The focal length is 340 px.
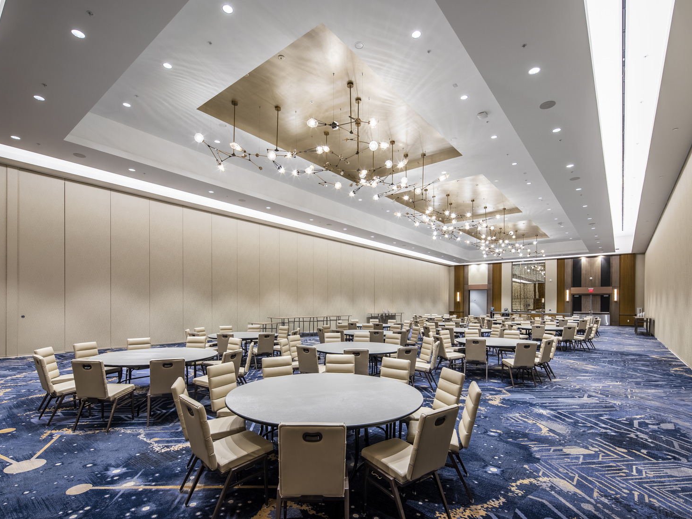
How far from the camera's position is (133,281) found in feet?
36.1

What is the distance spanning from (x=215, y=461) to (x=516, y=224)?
59.4 ft

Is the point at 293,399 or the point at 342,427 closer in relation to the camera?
the point at 342,427

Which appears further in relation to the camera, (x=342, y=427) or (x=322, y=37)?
(x=322, y=37)

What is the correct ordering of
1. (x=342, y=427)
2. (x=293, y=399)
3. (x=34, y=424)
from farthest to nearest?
(x=34, y=424) > (x=293, y=399) > (x=342, y=427)

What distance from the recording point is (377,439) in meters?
4.32

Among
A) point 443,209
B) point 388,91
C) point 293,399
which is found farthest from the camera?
point 443,209

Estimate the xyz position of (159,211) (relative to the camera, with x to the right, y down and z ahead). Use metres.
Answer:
(-6.44, -1.64, 11.82)

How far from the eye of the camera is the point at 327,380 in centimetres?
399

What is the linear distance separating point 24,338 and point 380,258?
55.9 feet

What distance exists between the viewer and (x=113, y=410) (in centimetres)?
443

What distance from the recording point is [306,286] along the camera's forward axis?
1706 cm

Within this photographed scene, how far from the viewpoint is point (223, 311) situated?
13510 mm

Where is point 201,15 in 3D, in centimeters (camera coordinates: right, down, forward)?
(-197, -333, 469)

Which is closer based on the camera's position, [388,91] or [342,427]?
[342,427]

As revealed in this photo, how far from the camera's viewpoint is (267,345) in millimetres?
8368

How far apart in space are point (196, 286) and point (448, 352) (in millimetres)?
9369

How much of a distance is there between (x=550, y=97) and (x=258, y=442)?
624cm

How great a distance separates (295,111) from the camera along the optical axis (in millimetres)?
7458

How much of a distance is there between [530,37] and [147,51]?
5592 millimetres

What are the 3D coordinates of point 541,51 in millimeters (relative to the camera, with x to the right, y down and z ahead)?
(2476, -2640, 4347)

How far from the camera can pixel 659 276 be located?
45.7 feet

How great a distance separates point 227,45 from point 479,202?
11319mm
